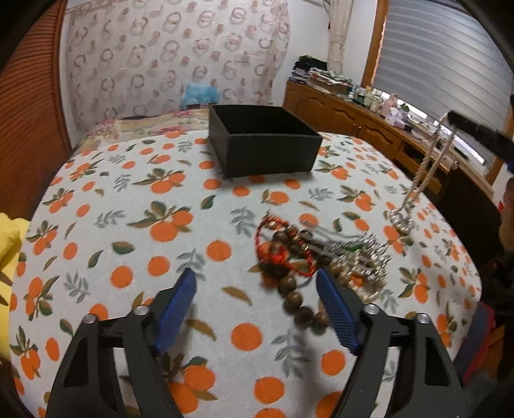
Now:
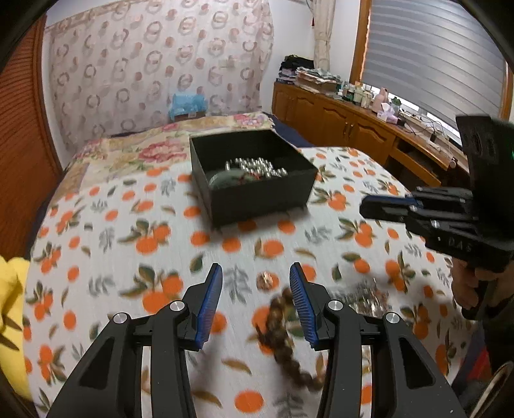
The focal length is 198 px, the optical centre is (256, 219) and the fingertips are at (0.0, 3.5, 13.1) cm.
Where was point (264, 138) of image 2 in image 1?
[277, 114]
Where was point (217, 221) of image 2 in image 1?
[229, 173]
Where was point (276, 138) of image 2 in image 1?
[288, 114]
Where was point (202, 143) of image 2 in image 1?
[223, 109]
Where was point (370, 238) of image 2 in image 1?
[369, 205]
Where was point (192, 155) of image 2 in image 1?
[211, 121]
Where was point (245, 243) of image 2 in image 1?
[254, 191]
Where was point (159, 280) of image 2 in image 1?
[169, 213]
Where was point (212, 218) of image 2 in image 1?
[225, 171]
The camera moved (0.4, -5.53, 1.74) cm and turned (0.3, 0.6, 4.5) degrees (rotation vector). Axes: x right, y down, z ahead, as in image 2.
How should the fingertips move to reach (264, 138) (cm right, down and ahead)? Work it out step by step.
In image 1: (277, 114)
Lens distortion: too large to triangulate
Estimated depth ≈ 29.6 cm
Right of the camera ≈ 1.3 cm
Down from the camera ≈ -12.7 cm
Offset = (right, down, depth) - fingertips = (1.3, -12.7, 29.6) - (0.0, 3.5, 13.1) = (1.3, -16.2, 16.5) cm
Between the fingers? no
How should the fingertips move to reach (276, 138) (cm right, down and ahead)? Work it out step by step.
In image 1: (288, 114)
Lens distortion: too large to triangulate
Estimated depth ≈ 27.9 cm
Right of the camera ≈ 2.9 cm
Down from the camera ≈ -12.0 cm
Offset = (right, down, depth) - fingertips = (2.9, -12.0, 27.9) - (0.0, 3.5, 13.1) = (2.9, -15.5, 14.8) cm
Between the fingers? no
